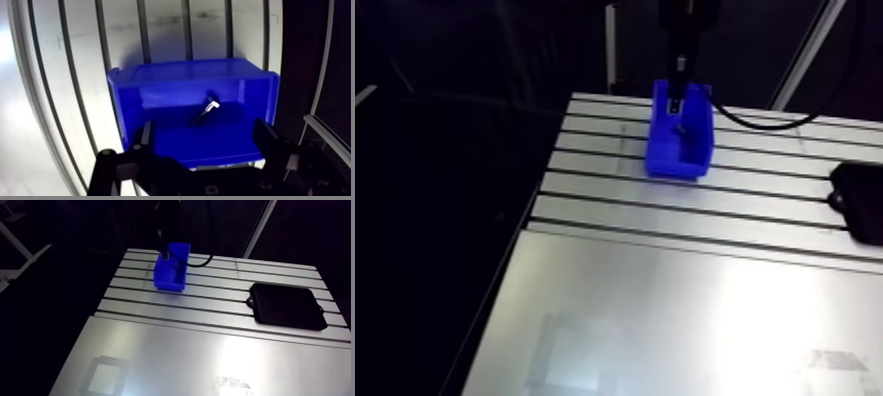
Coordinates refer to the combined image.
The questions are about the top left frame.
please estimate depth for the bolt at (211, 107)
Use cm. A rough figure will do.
About 26 centimetres from the camera.
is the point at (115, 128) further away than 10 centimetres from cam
yes
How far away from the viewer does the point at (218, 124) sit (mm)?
270 millimetres or so.
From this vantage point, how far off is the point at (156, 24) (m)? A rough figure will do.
It's 0.22 metres away.
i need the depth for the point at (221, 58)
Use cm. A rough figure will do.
That's 24 centimetres.
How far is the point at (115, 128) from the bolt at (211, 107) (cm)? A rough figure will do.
My estimate is 13 centimetres.
